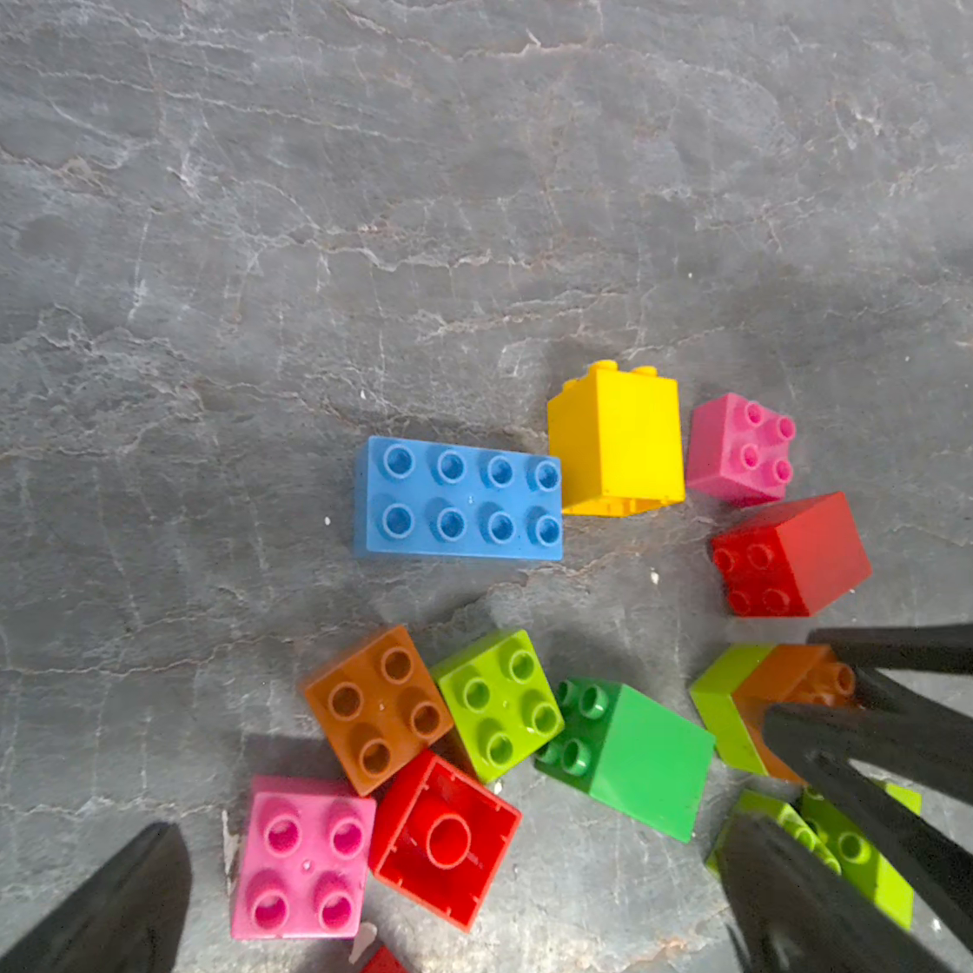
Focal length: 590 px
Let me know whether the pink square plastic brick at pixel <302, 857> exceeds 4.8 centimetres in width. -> No.
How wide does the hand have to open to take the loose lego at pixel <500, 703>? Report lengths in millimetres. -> Approximately 31 millimetres.
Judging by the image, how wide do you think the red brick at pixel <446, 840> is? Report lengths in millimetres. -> Approximately 37 millimetres.
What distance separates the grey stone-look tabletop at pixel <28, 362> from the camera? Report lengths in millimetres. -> Approximately 156 millimetres.
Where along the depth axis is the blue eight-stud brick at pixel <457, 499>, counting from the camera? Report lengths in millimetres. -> Approximately 174 millimetres.
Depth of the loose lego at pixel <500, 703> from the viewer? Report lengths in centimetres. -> Approximately 17.1 centimetres.
